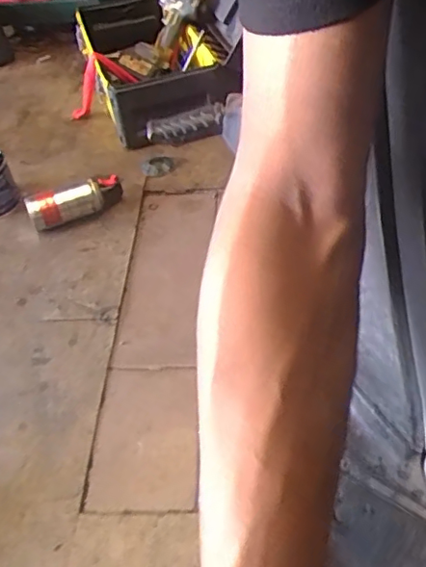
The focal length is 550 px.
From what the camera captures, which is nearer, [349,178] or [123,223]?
[349,178]

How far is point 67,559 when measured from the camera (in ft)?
2.214

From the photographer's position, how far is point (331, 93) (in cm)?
21.4

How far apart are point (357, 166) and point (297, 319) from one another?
0.235 ft

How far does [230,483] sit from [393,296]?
15.2cm

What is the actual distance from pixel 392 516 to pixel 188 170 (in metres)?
0.877

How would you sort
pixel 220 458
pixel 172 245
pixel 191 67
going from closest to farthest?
pixel 220 458
pixel 172 245
pixel 191 67

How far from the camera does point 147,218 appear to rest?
1058 mm

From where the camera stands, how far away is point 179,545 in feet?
2.187

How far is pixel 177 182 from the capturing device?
1123 millimetres

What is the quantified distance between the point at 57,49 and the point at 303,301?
162.1 centimetres

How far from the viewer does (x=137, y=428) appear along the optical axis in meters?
0.775

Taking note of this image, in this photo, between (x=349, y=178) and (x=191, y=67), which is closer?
(x=349, y=178)

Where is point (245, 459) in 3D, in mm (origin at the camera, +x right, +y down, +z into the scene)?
(14, 75, 238)

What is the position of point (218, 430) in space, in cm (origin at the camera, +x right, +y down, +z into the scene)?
(0.2, 6.4, 24.3)

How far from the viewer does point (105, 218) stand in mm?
1061

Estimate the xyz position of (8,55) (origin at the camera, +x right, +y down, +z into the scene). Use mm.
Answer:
(-625, -698, 1671)

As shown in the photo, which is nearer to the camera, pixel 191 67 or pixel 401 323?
pixel 401 323

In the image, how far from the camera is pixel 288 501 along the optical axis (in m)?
0.239

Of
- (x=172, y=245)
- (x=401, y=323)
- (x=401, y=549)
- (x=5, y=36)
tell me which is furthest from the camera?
(x=5, y=36)

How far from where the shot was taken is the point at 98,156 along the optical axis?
1.261m

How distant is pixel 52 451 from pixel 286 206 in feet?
2.116

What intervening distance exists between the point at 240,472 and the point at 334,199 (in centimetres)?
12.5
